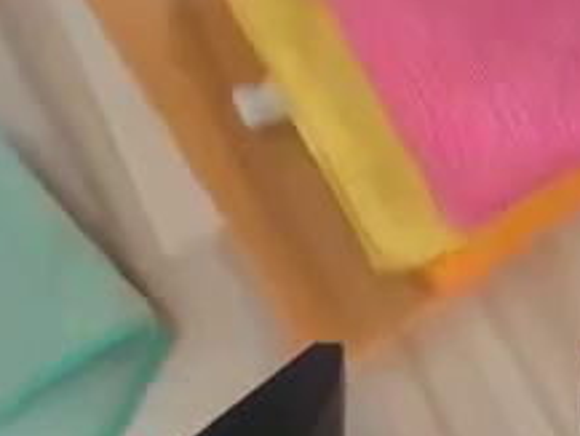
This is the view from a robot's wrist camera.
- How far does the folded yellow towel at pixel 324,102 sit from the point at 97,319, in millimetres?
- about 116 mm
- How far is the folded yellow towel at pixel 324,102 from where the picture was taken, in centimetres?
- about 33.0 cm
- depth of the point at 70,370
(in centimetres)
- about 34.5 cm
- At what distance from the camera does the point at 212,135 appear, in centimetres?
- about 36.7 cm
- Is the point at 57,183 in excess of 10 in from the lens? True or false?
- true
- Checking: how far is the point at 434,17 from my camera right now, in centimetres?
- about 31.5 cm
